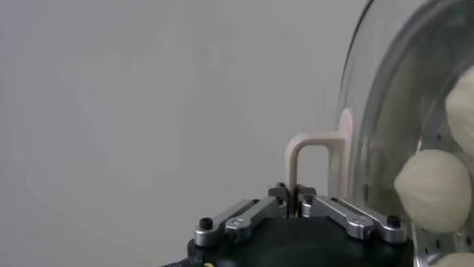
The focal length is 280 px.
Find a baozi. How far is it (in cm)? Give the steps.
Position in the image: (433, 181)
Endpoints: (432, 150), (432, 231)
Size in the image = 231 - 150 = 81 px
Actual size ≈ 7.5 cm
Distance = focal length · actual size / size in the image = 280 · 7.5 / 81 = 25.9 cm
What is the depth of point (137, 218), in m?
0.538
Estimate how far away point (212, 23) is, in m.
0.511
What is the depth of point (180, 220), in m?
0.537
